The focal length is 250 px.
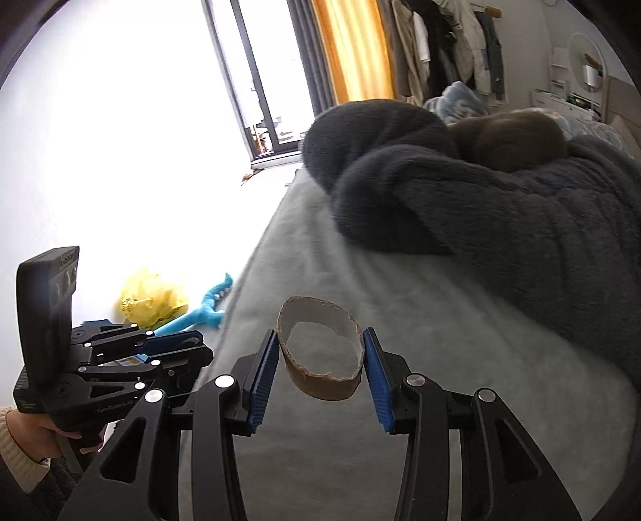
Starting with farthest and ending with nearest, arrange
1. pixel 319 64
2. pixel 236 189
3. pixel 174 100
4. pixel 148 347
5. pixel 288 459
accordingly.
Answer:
pixel 236 189, pixel 319 64, pixel 174 100, pixel 148 347, pixel 288 459

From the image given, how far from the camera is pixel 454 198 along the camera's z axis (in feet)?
0.634

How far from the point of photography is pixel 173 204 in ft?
3.951

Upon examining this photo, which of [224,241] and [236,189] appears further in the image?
[236,189]

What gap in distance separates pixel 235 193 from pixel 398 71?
1.501 meters

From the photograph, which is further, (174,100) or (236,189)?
(236,189)

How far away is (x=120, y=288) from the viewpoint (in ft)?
2.752

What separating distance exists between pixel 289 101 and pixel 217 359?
90.25 inches

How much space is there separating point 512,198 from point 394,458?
0.826ft

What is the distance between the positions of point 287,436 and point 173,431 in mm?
119

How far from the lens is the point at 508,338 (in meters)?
0.177

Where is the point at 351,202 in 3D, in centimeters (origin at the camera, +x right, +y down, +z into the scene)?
(3.4, -7.5, 26.1)

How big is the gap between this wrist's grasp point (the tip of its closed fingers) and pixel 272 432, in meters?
0.097

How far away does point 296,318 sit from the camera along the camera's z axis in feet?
0.443

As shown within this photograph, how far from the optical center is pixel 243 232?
1.310m

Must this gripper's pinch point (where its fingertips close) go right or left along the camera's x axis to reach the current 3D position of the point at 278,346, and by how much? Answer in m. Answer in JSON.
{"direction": "left", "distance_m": 0.022}

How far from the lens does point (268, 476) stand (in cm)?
12.7

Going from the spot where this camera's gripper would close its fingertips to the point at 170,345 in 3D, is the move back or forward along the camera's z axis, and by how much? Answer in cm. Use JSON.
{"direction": "forward", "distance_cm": 4.4}

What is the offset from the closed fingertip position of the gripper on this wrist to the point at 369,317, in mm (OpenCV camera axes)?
(45, 7, 97)

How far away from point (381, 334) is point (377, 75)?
1.857 metres

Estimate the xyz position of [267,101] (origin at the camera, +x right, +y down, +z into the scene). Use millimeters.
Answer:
(-475, -1512, 1796)

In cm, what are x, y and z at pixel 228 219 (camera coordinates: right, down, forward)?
(-58.9, -32.5, 147.4)

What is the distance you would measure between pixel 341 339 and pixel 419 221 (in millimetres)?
156

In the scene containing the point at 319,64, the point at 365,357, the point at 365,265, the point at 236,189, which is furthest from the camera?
the point at 236,189

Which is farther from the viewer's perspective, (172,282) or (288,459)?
(172,282)

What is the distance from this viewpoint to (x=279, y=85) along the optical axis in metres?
1.724

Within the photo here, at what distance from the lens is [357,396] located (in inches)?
6.68
